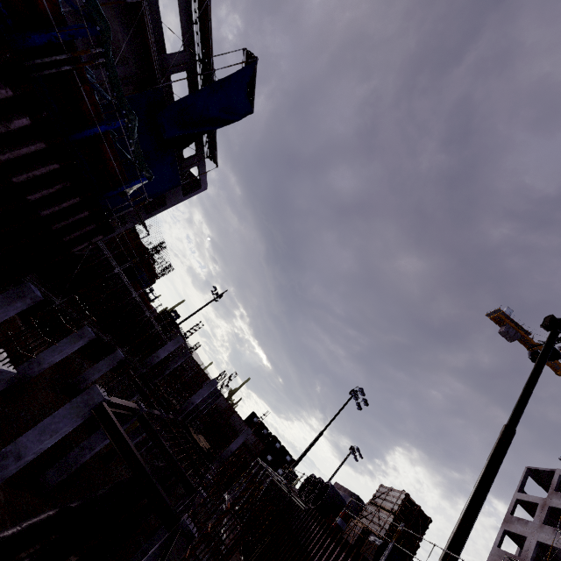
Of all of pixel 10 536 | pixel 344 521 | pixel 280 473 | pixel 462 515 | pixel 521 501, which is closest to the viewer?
pixel 10 536

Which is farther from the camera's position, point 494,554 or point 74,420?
point 494,554

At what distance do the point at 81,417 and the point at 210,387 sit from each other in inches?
604

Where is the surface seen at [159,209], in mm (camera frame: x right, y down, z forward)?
(-11675, -6835, 27172)

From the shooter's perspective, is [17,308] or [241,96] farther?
[241,96]

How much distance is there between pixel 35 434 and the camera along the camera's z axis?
336 inches

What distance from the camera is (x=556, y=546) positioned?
27.2 metres

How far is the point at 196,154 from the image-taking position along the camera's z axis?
25672 millimetres

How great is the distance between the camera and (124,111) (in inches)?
269

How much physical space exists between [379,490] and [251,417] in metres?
48.9

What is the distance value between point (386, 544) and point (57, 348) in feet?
54.6

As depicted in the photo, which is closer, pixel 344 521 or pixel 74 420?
pixel 74 420

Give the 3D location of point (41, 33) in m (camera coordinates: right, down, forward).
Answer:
(-4.27, -4.41, 5.01)

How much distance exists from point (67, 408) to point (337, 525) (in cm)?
1184

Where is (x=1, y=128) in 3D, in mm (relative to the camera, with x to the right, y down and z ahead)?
(-4961, -2702, 4984)

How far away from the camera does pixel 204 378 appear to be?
5391 cm

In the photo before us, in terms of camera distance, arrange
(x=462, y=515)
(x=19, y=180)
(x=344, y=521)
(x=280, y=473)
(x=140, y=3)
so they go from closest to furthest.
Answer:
1. (x=19, y=180)
2. (x=462, y=515)
3. (x=344, y=521)
4. (x=140, y=3)
5. (x=280, y=473)

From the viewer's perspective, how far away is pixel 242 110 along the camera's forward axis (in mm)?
23047

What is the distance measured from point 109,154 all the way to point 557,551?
45745 millimetres

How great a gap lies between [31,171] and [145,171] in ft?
9.89

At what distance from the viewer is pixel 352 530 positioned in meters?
11.3

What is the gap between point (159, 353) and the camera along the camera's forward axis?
79.9 ft

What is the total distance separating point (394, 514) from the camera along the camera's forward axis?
10.4 m
